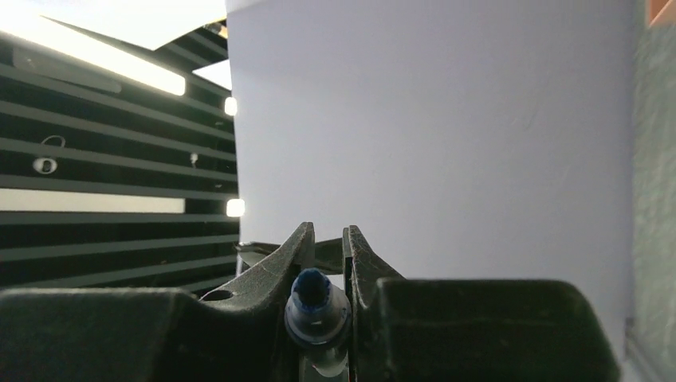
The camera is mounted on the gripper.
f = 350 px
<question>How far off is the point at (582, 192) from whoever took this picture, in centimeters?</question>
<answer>In camera coordinates, the point at (582, 192) has a depth of 59.2 cm.</answer>
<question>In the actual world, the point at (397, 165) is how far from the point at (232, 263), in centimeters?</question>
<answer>The direct distance between the point at (397, 165) and the point at (232, 263) works out to 222.6 cm.</answer>
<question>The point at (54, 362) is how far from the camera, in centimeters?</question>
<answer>Measured from the camera, the point at (54, 362) is 3.0 cm away.</answer>
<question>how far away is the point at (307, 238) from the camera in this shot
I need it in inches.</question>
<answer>The point at (307, 238) sits 4.9 in from the camera.</answer>
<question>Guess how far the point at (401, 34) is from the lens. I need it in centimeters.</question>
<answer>The z-distance from the camera to the point at (401, 34) is 73.0 cm.</answer>
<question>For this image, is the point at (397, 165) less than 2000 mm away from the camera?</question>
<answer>Yes</answer>
